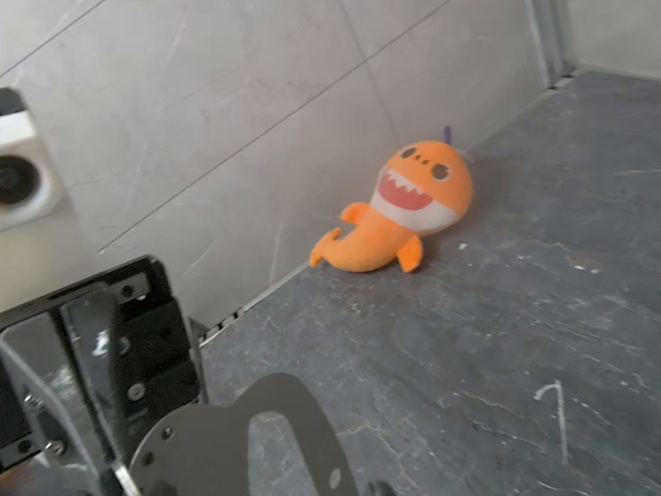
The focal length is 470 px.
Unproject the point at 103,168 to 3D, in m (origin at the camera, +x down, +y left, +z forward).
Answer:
(-0.106, 0.327, 0.632)

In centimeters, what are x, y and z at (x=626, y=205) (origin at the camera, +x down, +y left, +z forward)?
(-4.3, -30.6, 54.3)

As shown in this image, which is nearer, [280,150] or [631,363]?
[631,363]

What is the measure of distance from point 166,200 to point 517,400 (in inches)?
20.21

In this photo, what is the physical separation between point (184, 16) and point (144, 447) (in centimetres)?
59.0

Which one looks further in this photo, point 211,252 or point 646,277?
point 211,252

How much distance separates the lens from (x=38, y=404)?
6.60 inches

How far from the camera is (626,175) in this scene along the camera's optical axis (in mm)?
572

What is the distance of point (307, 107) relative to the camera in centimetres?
70.8

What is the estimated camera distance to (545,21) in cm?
77.5

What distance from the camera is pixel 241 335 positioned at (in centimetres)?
67.2

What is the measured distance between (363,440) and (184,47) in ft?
1.66

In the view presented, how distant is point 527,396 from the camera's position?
443 millimetres

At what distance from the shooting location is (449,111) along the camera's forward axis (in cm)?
79.6

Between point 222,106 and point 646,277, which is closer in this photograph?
point 646,277

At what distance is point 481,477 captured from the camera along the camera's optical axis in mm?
411

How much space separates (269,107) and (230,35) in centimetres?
10.9

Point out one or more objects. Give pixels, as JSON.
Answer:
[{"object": "strap", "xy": [325, 466]}]
